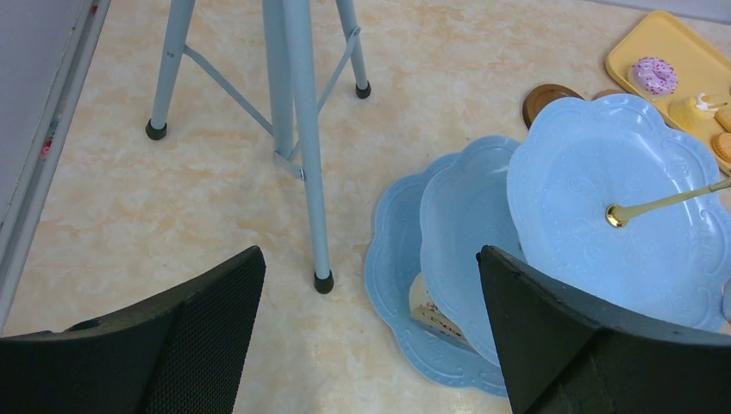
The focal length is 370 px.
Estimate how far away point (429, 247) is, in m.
0.299
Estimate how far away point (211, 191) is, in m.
0.395
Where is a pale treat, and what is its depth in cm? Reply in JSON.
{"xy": [651, 75], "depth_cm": 54.5}
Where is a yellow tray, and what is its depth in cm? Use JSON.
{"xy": [663, 39], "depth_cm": 63.1}
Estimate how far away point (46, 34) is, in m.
0.424
